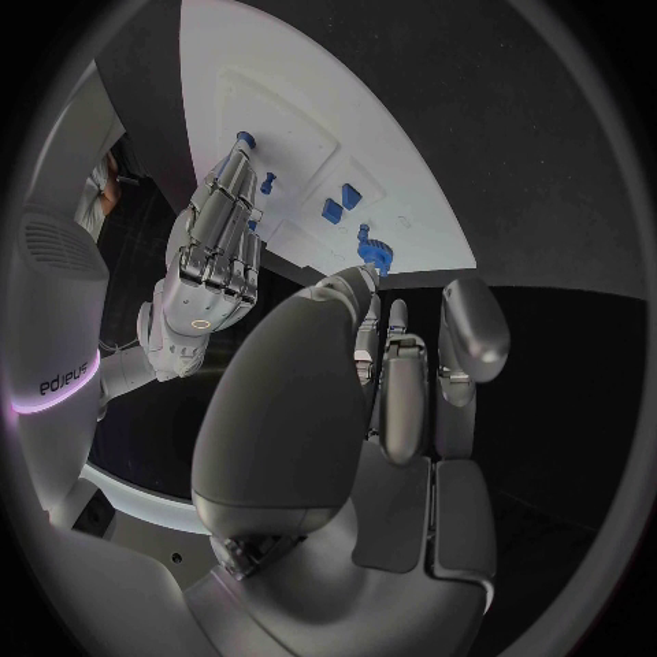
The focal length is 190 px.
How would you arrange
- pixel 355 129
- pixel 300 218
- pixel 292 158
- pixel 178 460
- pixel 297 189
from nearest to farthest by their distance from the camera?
pixel 355 129, pixel 292 158, pixel 297 189, pixel 300 218, pixel 178 460

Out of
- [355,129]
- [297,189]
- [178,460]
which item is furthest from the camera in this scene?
[178,460]

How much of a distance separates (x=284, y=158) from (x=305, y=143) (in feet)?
0.10

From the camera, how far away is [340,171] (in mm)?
152

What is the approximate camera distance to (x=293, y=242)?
326 mm

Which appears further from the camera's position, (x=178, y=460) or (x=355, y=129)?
(x=178, y=460)

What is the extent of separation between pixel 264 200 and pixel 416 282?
289 mm

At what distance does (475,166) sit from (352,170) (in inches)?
4.29

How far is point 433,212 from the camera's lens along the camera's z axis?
0.16 m

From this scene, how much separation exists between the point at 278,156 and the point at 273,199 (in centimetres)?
7.2

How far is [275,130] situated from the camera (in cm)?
12.0

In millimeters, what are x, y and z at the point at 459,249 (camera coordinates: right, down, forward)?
(160, -80, 193)

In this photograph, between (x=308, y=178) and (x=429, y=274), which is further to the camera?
(x=429, y=274)

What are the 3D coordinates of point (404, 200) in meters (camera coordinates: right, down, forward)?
(0.074, -0.105, 0.164)

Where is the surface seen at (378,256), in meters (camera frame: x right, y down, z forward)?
(0.067, -0.084, 0.254)

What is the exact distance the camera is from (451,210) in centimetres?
15.1

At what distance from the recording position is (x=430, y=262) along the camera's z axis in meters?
0.24

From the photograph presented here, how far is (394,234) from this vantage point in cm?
21.9

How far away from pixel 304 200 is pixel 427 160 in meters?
0.14

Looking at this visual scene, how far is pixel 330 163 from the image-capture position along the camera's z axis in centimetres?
14.7

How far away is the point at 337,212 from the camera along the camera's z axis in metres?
0.19

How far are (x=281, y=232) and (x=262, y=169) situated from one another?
135 millimetres

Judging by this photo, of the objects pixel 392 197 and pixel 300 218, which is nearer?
pixel 392 197
